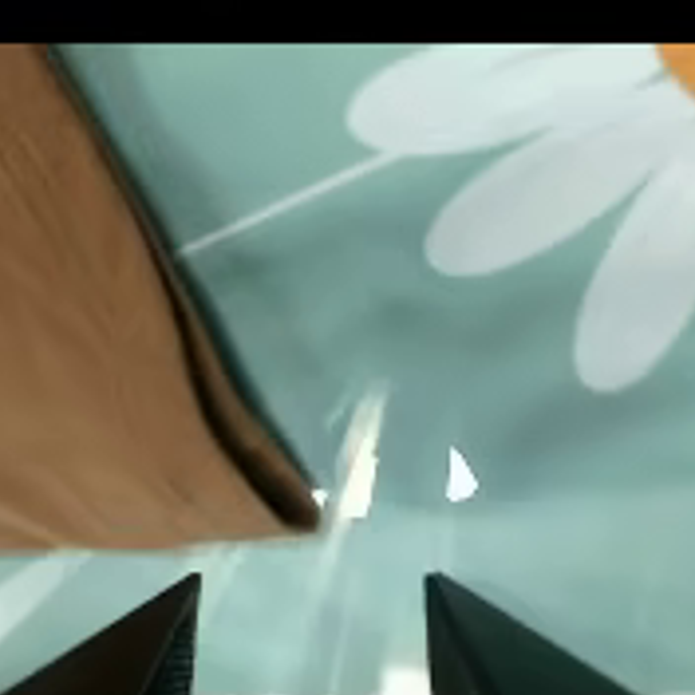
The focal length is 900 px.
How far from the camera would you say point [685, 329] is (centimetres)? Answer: 14.3
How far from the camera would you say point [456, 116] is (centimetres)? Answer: 13.7
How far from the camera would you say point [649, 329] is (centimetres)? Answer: 14.5
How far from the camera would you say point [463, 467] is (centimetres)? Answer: 17.7
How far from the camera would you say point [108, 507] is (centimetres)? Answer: 23.0
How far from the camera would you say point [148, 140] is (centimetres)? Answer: 16.1
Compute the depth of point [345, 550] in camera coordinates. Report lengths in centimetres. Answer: 20.6
